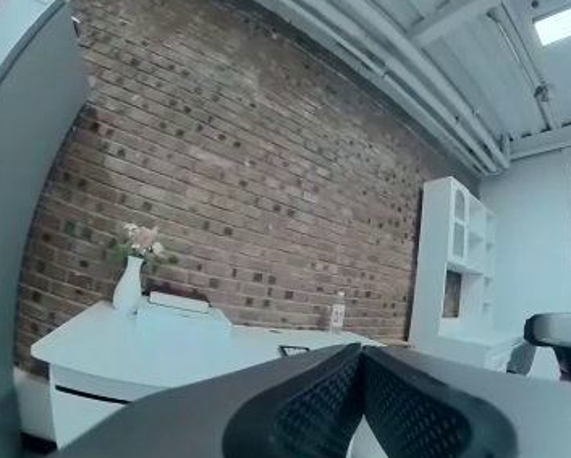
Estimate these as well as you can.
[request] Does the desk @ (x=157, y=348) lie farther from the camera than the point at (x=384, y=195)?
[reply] nope
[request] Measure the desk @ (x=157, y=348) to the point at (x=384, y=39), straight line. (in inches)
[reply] 79.3 in
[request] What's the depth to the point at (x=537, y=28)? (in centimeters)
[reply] 63.9 cm
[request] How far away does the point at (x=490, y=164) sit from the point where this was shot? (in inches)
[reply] 76.0 in
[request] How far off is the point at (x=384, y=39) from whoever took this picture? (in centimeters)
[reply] 130.9 cm
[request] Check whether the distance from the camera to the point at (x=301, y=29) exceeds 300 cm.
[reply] nope
